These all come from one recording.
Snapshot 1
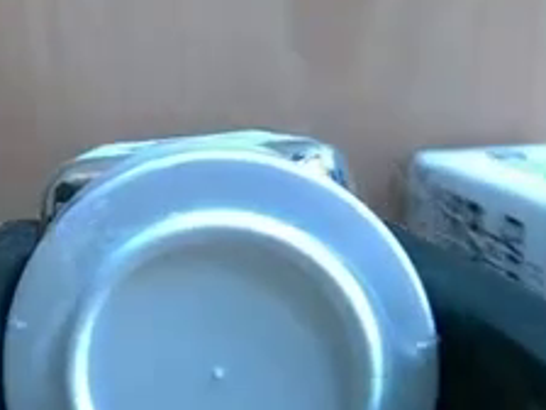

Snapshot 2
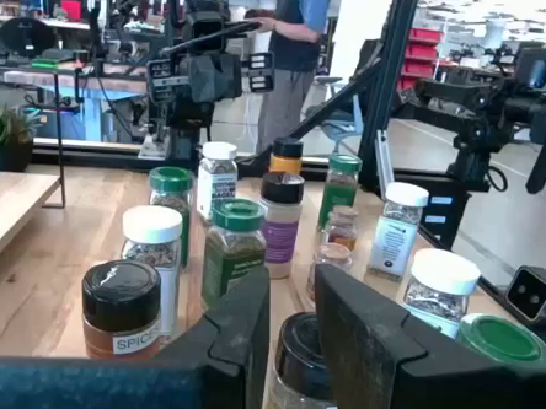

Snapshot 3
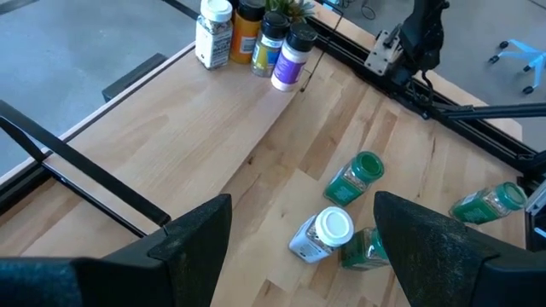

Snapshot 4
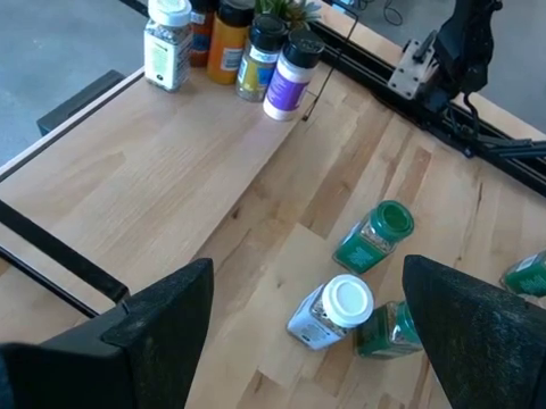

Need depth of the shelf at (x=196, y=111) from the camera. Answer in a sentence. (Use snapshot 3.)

The shelf at (x=196, y=111) appears at a camera distance of 42.8 cm.

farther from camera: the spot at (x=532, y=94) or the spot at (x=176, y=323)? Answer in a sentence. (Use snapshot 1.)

Measured from the camera, the farther of the spot at (x=532, y=94) and the spot at (x=176, y=323) is the spot at (x=532, y=94).

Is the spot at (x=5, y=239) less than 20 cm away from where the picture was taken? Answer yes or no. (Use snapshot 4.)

no

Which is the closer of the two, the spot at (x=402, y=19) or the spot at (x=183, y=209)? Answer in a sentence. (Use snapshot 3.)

Out of the spot at (x=402, y=19) and the spot at (x=183, y=209), closest to the camera is the spot at (x=183, y=209).

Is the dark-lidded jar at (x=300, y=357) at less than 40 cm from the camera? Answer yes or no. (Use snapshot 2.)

yes

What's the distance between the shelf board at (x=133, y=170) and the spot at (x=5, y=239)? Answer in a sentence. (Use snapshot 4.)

A string stretched from the shelf board at (x=133, y=170) to the spot at (x=5, y=239) would measure 13.4 cm.

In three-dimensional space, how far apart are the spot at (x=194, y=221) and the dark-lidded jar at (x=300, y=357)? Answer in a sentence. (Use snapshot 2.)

A string stretched from the spot at (x=194, y=221) to the dark-lidded jar at (x=300, y=357) would measure 39.0 cm.

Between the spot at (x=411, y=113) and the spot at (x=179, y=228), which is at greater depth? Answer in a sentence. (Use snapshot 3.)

Depth comparison of the spot at (x=411, y=113) and the spot at (x=179, y=228): the farther is the spot at (x=411, y=113).

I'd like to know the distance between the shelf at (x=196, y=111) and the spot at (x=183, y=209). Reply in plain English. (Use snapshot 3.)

Straight-line distance, the shelf at (x=196, y=111) to the spot at (x=183, y=209): 15.9 cm.

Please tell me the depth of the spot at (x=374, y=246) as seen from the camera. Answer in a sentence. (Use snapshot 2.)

The camera sees the spot at (x=374, y=246) at a depth of 47.5 cm.

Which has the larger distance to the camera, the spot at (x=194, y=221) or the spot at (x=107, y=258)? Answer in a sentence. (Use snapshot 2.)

Seen from the camera, of the spot at (x=194, y=221) and the spot at (x=107, y=258) the further one is the spot at (x=194, y=221).

